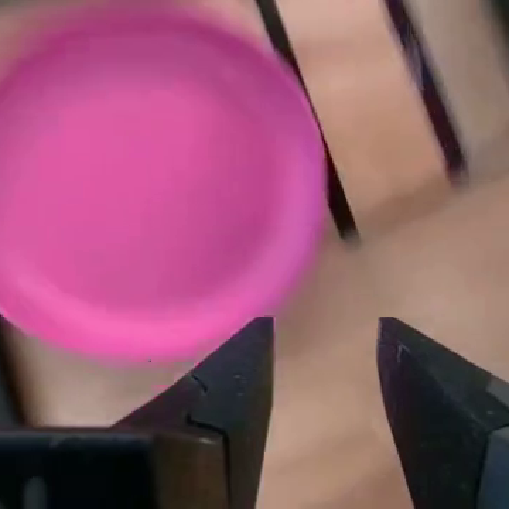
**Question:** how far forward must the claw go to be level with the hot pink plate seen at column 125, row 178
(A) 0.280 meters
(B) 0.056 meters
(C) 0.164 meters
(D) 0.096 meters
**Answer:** C

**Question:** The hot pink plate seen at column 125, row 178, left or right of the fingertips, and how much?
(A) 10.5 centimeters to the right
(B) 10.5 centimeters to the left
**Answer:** B

